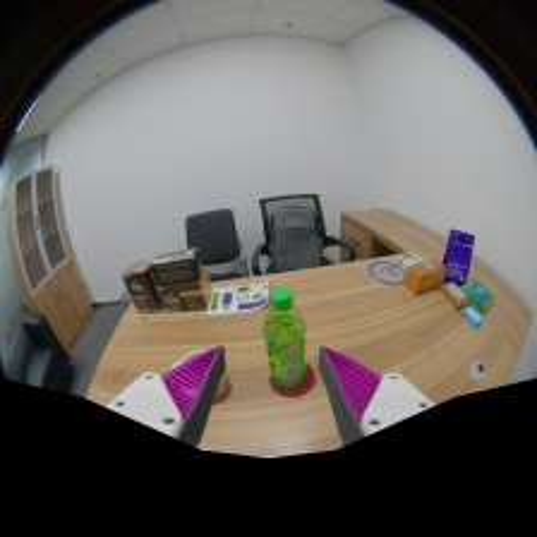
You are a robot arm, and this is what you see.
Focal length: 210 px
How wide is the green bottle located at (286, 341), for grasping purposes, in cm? 5.4
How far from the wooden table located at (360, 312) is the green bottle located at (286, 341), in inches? 12.3
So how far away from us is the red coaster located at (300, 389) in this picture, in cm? 33.2
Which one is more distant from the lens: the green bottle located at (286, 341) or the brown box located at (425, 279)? brown box
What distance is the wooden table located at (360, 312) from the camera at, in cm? 50.1
